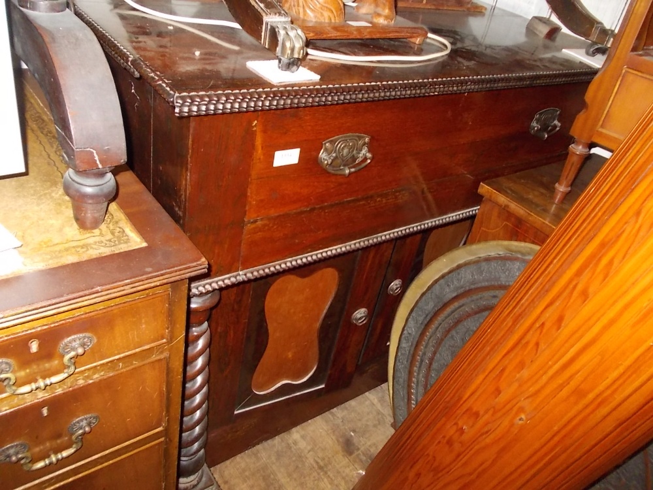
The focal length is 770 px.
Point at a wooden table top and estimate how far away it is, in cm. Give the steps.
Location: (539, 193)
Opposite edges: (485, 198), (603, 164)
Size in pixels = sqrt((603 - 485)^2 + (198 - 164)^2) = 123 px
True size: about 31.1 cm
Distance = focal length * true size / size in pixels = 770 * 31.1 / 123 = 194.7 cm
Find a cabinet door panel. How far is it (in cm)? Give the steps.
Location: (293, 330)
Opposite edges: (249, 409), (336, 257)
Size in pixels = sqrt((336 - 249)^2 + (409 - 257)^2) = 175 px
True size: about 45.4 cm
Distance = focal length * true size / size in pixels = 770 * 45.4 / 175 = 199.8 cm
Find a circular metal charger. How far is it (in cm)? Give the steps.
Location: (446, 314)
Opposite edges: (390, 396), (500, 242)
Size in pixels = sqrt((500 - 390)^2 + (396 - 242)^2) = 189 px
True size: about 46.4 cm
Distance = focal length * true size / size in pixels = 770 * 46.4 / 189 = 189.0 cm
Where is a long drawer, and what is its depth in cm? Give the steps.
Location: (398, 164)
Opposite edges: (249, 206), (580, 106)
Size in pixels = sqrt((580 - 249)^2 + (206 - 106)^2) = 346 px
True size: about 76.4 cm
Distance = focal length * true size / size in pixels = 770 * 76.4 / 346 = 170.0 cm
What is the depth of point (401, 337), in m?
1.987
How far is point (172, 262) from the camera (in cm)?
132.9
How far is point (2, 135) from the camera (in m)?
1.291
